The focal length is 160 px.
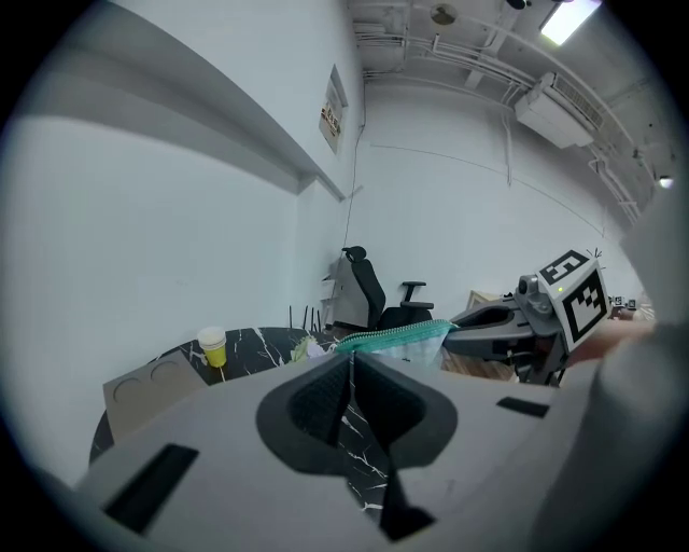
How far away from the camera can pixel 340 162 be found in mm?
1185

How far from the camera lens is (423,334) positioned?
6.45 inches

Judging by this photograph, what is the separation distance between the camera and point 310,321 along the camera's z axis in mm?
1116

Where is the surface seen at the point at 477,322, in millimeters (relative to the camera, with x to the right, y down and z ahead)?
(173, 66, 178)

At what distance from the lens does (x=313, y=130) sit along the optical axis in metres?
0.661

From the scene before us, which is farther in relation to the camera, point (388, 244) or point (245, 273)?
point (388, 244)

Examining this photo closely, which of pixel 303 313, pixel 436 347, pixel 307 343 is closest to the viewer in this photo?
pixel 436 347

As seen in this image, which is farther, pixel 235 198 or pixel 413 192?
pixel 413 192

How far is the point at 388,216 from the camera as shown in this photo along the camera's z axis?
5.167ft

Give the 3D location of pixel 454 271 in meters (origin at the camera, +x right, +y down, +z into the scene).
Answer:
(1.152, -0.026, 1.561)

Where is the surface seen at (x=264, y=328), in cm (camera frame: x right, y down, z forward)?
(-32.7, 21.5, 58.1)

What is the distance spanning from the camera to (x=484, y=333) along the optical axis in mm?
139

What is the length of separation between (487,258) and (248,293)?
217.0 cm

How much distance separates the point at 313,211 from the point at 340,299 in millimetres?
1085

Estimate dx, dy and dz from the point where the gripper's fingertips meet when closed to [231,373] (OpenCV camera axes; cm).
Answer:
(-32.0, 21.7, 23.4)

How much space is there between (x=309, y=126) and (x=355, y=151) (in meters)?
1.064

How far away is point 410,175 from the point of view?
1451mm

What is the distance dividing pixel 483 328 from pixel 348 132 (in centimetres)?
168.8

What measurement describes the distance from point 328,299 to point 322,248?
538mm

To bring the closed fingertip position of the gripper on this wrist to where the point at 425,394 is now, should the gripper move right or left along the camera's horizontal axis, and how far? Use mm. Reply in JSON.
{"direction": "right", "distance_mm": 24}

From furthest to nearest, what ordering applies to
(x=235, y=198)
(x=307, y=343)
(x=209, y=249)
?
(x=235, y=198) → (x=209, y=249) → (x=307, y=343)

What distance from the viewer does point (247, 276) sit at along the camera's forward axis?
0.678 m

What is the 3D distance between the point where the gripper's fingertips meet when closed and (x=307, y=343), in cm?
33.6

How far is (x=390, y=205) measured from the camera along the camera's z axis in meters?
1.549

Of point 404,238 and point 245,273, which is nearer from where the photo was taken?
point 245,273

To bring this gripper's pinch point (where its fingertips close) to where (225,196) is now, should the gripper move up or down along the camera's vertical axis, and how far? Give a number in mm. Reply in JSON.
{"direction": "up", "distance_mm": 335}

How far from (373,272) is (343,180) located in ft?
3.043
